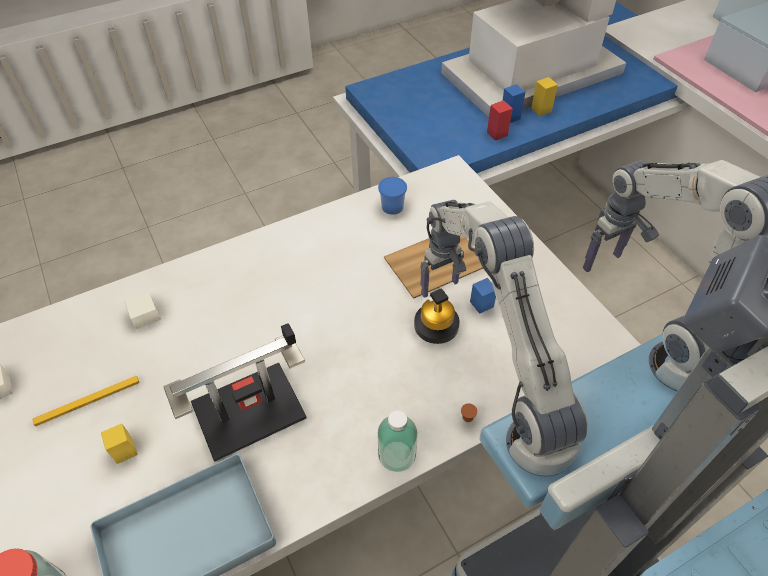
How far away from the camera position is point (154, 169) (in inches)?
131.33

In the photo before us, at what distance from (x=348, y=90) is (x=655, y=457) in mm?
1910

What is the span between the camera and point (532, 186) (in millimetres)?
3227

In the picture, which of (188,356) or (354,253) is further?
(354,253)

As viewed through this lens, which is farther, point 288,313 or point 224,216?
point 224,216

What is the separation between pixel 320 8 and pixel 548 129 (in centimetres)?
220.4

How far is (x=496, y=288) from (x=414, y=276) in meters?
0.696

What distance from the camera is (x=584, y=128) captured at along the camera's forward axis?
2391mm

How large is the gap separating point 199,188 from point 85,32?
912 mm

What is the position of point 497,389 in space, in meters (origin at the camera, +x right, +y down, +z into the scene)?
(0.290, 0.260, 1.617)

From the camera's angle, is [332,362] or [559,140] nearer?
[332,362]

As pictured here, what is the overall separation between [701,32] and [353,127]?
5.144ft

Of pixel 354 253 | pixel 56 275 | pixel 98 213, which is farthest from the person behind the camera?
pixel 98 213

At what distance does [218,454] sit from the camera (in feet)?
4.917

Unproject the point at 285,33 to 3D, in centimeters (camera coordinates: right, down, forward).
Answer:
(-56.2, -145.1, 360.3)

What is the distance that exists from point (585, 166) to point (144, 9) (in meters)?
2.366

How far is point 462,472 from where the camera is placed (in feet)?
7.446

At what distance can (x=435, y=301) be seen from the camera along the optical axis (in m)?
1.635

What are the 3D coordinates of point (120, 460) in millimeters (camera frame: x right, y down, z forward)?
(-622, 407, 1493)

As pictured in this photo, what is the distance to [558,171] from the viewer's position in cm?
329.9

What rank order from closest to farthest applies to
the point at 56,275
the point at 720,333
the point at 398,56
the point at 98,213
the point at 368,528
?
the point at 720,333 → the point at 368,528 → the point at 56,275 → the point at 98,213 → the point at 398,56

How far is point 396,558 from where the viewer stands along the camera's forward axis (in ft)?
6.840

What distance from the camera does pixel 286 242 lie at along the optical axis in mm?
1950
